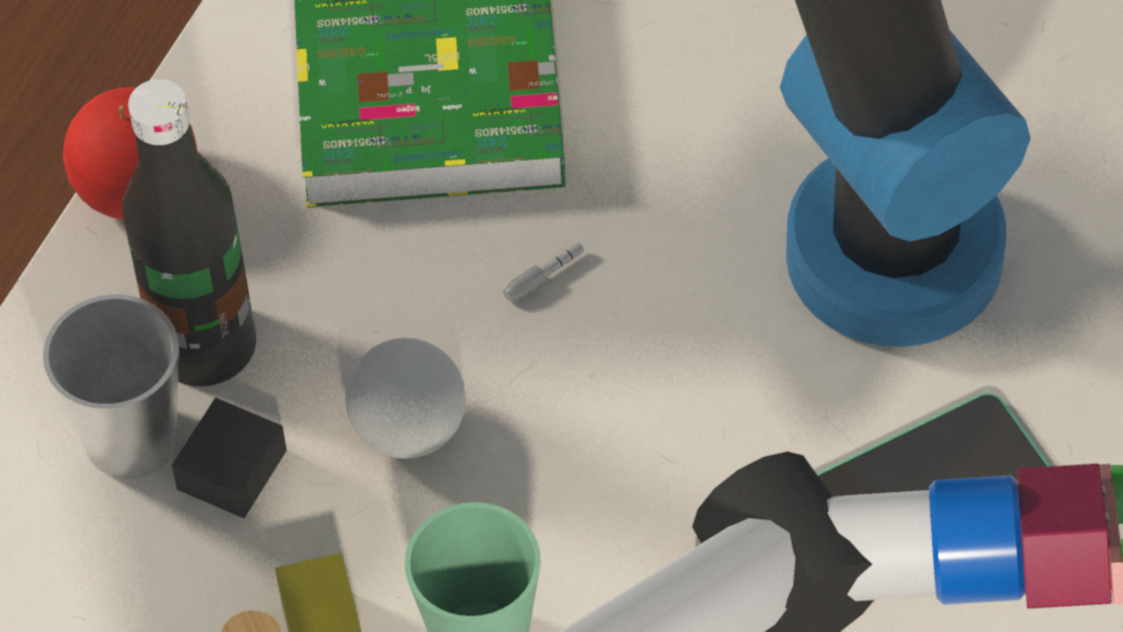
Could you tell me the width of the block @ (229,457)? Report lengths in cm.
5
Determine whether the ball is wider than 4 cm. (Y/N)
Y
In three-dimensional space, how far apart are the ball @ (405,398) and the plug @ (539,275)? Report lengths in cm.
14
